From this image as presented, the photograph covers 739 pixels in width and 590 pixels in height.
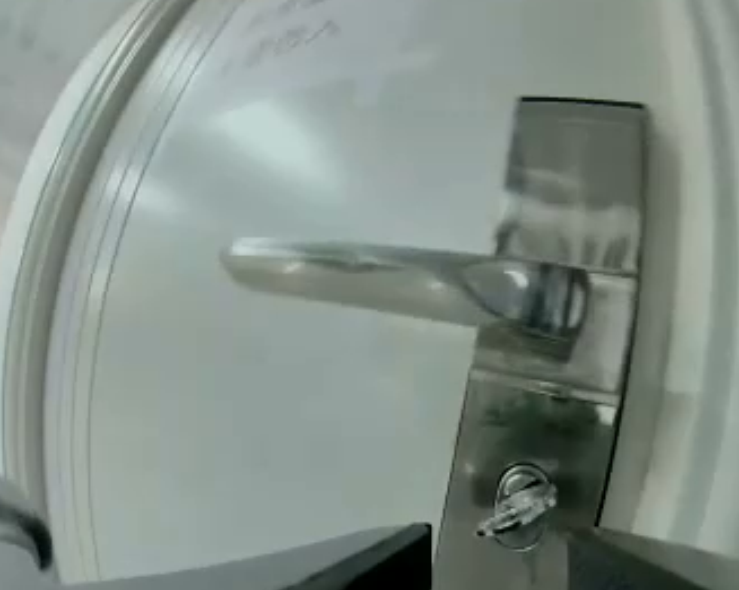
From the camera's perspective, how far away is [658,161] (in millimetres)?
119

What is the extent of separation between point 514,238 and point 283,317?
139mm

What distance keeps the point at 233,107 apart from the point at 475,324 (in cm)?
33.7

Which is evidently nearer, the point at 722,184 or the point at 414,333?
the point at 722,184

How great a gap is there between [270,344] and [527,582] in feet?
0.618

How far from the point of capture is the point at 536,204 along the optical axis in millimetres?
147

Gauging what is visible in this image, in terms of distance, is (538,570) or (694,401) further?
(538,570)

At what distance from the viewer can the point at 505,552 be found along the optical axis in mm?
110

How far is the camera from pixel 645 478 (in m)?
0.089

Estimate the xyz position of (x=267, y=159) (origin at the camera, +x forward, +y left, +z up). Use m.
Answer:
(0.266, 0.079, 0.101)

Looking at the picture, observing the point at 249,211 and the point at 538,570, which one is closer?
the point at 538,570

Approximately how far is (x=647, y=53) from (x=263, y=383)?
11.84 inches

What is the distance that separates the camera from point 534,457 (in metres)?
0.113

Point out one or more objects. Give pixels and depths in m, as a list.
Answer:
- lever handle [371, 274]: 0.105 m
- key [516, 502]: 0.113 m
- steel lock plate [575, 170]: 0.140 m

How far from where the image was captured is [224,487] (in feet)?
0.697

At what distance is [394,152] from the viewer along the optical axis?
203 millimetres

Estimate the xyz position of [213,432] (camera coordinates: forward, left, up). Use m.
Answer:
(0.227, 0.111, -0.088)

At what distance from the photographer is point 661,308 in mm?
105
